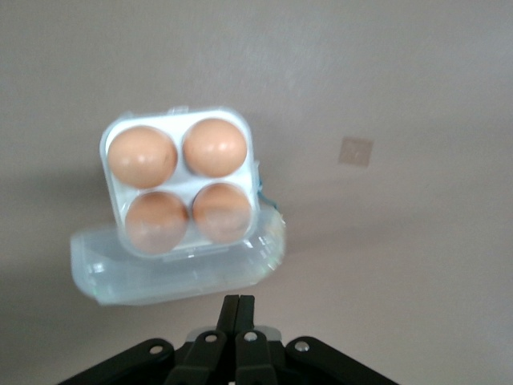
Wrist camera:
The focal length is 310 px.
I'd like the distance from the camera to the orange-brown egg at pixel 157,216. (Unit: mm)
204 mm or so.
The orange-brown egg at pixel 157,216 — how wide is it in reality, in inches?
I'd estimate 1.6 in.
